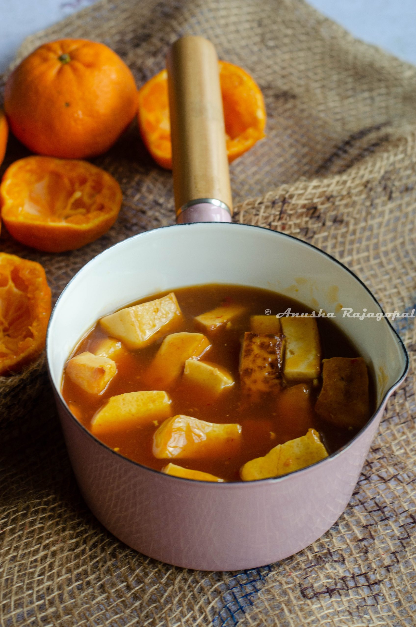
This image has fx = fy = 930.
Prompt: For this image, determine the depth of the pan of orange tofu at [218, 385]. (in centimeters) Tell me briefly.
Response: It's about 37.6 centimeters away.

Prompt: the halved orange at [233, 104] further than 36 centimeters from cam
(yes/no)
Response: Yes

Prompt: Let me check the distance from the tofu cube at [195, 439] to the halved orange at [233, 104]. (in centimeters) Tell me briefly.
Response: Approximately 25.6 centimeters.

